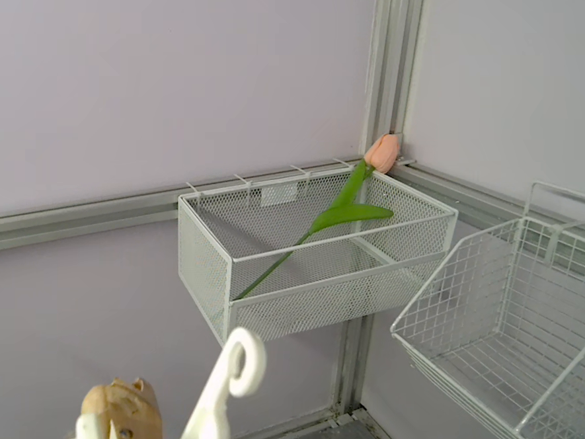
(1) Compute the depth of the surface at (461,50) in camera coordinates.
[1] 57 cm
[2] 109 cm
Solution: 1
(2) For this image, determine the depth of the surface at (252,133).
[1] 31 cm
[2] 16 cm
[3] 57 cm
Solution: 3
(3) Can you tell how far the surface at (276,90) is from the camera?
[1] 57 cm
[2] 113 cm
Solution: 1
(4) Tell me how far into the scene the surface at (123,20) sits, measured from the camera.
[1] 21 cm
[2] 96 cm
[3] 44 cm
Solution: 3
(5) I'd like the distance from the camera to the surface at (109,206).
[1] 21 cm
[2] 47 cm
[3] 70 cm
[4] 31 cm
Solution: 2
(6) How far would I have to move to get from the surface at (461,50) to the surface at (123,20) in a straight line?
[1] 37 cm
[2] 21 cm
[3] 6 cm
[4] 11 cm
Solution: 1
